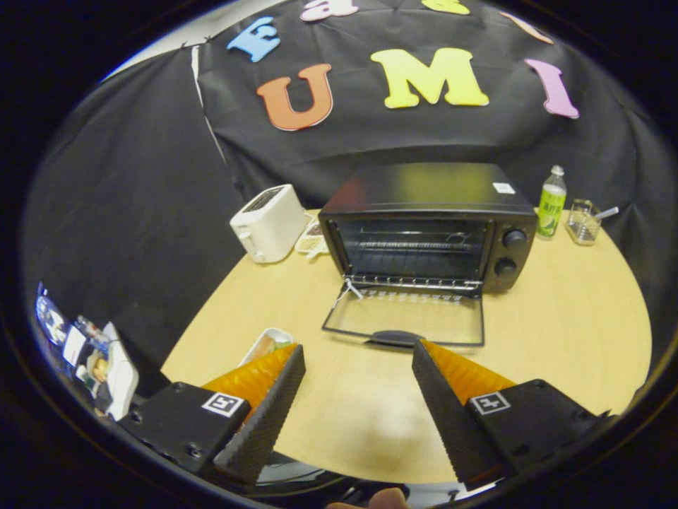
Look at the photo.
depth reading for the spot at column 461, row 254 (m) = 0.409
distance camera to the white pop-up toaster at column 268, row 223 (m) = 0.554
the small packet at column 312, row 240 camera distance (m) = 0.647
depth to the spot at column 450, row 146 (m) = 0.589
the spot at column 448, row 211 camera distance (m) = 0.286
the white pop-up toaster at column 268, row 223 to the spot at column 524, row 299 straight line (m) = 0.606
